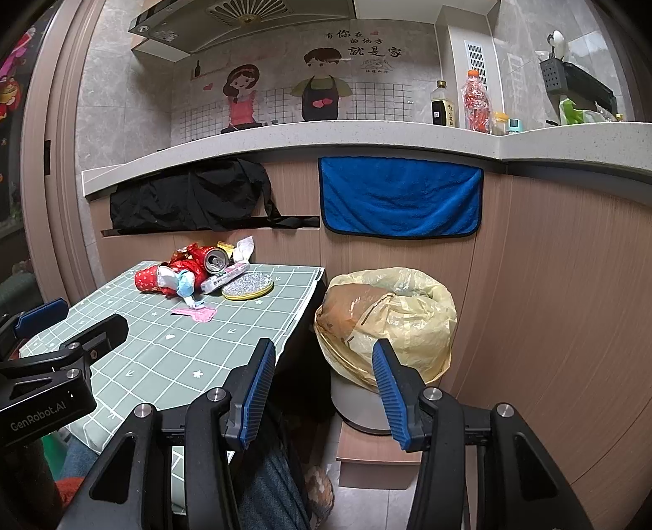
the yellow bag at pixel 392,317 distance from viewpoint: 35.9 centimeters.
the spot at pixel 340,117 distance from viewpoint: 97.9 centimeters.
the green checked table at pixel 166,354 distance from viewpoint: 30.9 centimeters.
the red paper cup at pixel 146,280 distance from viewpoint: 47.3 centimeters.
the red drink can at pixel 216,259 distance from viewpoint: 50.4 centimeters.
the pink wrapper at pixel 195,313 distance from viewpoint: 41.6 centimeters.
